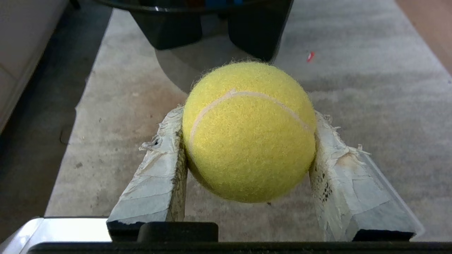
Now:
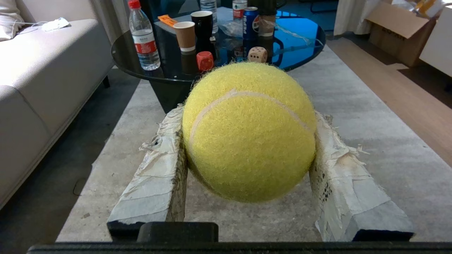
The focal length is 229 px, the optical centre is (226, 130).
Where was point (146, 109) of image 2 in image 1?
[128, 38]
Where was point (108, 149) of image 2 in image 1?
[91, 89]
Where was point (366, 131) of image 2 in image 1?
[385, 63]
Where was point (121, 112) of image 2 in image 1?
[99, 43]
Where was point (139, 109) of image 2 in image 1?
[120, 39]
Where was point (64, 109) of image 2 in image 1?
[24, 44]
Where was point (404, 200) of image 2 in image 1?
[415, 144]
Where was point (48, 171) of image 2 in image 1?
[28, 118]
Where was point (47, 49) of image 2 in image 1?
out of view
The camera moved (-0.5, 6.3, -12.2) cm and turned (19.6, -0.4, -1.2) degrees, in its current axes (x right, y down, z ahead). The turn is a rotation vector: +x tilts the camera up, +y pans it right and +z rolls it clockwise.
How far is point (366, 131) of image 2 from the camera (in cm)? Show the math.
Same point in image 1: (385, 63)
Lens distortion: small
Corrected for the turn = (385, 63) rotated by (-19.6, 0.4, 1.2) degrees = (382, 146)
Disparity in x = 382 - 366 = 16 px
Pixels from centre = 382 - 226 = 156 px
Depth = (focal length · move right - pixels from centre · move ahead) / disparity = (229 · (-0.5) - 156 · (-12.2)) / 16 = (-114.5 - (-1903.2)) / 16 = 1788.7 / 16 = 111.8 cm
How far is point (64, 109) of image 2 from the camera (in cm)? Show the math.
Same point in image 1: (24, 44)
Lens distortion: small
Corrected for the turn = (24, 44) rotated by (-19.6, 0.4, 1.2) degrees = (41, 122)
Disparity in x = 41 - 64 = -23 px
Pixels from centre = 41 - 226 = -185 px
Depth = (focal length · move right - pixels from centre · move ahead) / disparity = (229 · (-0.5) - (-185) · (-12.2)) / (-23) = (-114.5 - 2257) / (-23) = -2371.5 / (-23) = 103.1 cm
